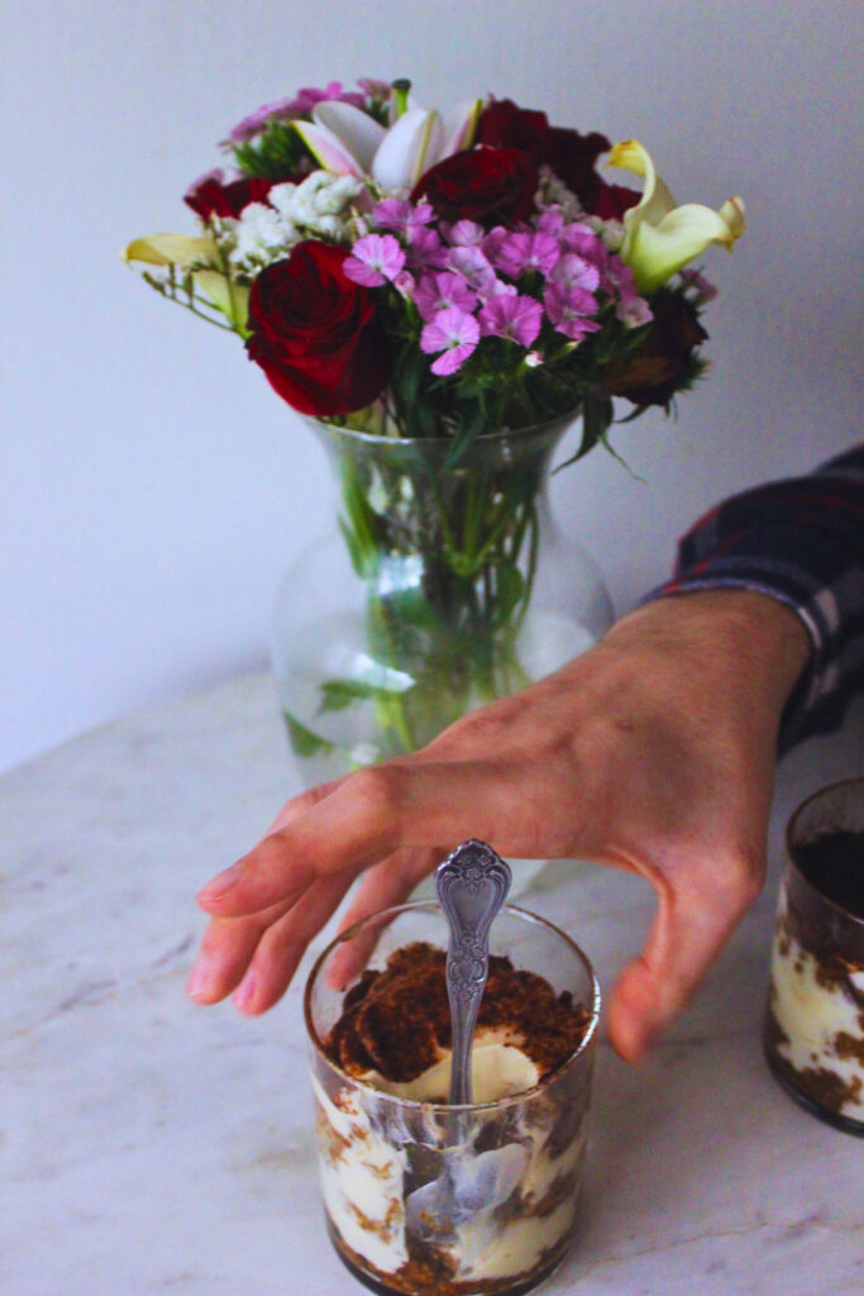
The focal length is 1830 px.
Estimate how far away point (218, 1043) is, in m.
0.692
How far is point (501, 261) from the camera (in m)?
0.619
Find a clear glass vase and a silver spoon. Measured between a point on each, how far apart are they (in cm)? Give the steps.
Clear glass vase: at (425, 595), depth: about 70.7 cm
Silver spoon: at (469, 942), depth: about 56.6 cm
Gap in the image plane: about 11.2 cm
Depth gap = 70.7 - 56.6 = 14.1 cm
Total distance = sqrt(gap in the image plane^2 + depth gap^2) = sqrt(11.2^2 + 14.1^2) = 18.0 cm
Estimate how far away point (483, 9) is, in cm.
80.4
